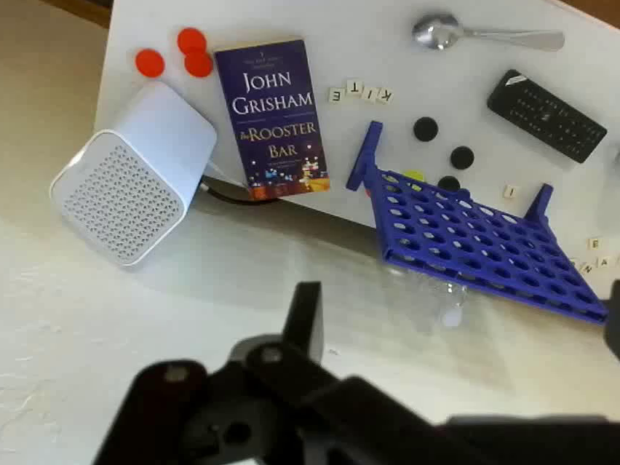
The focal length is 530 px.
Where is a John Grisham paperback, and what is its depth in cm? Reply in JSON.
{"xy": [263, 70], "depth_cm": 62.2}
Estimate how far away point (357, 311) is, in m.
0.69
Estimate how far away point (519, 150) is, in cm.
72.9
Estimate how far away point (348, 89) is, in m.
0.67
